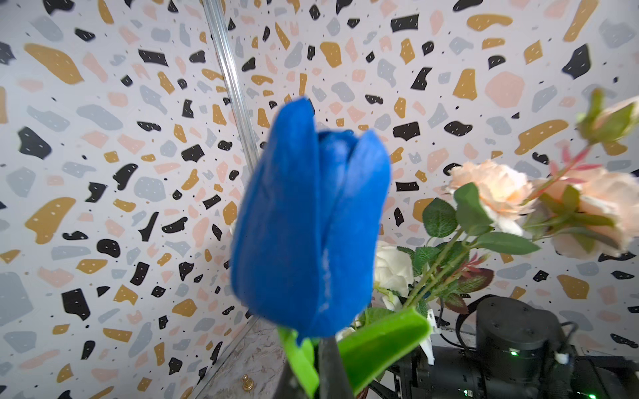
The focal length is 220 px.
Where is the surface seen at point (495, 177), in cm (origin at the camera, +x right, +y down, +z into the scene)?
(15.3, -2.4, 18.9)

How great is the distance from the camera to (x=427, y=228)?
0.249m

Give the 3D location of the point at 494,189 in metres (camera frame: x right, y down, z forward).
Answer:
(0.149, -0.014, 0.187)

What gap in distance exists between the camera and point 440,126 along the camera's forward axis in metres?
0.472

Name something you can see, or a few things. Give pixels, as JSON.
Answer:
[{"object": "bloom", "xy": [310, 224]}]

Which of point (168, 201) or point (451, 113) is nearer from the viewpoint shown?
point (451, 113)

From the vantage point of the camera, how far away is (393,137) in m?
0.522

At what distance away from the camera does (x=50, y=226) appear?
0.357 meters

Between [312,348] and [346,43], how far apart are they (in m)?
0.567

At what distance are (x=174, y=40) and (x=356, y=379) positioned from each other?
69.0 cm

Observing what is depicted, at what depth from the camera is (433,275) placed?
0.824ft

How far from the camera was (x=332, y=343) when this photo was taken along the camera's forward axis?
0.079 metres

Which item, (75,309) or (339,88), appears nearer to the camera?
(75,309)

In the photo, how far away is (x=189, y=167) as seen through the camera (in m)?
0.559

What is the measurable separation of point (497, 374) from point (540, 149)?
0.394m

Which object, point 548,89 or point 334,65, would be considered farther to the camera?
point 334,65

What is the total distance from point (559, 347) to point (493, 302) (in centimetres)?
5.6

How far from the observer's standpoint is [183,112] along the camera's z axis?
1.768ft
